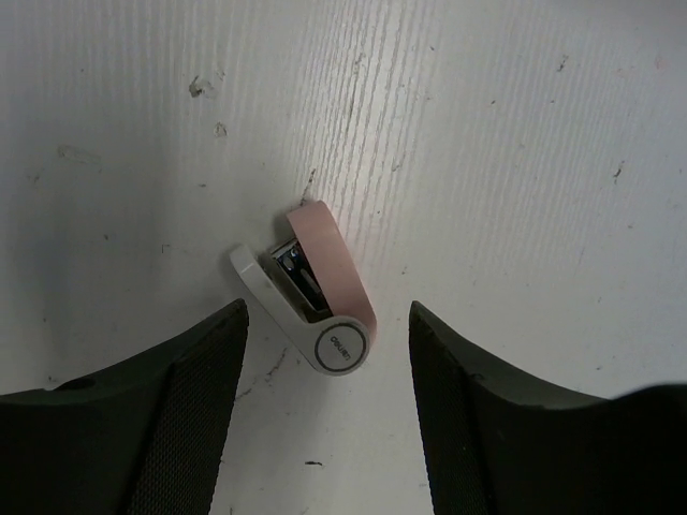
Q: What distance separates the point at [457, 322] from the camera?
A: 206 millimetres
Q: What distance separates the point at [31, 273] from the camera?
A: 158 millimetres
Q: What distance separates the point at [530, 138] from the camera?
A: 189 millimetres
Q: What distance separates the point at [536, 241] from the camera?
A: 204 millimetres
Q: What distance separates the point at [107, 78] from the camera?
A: 147 millimetres
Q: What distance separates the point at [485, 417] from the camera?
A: 68 millimetres
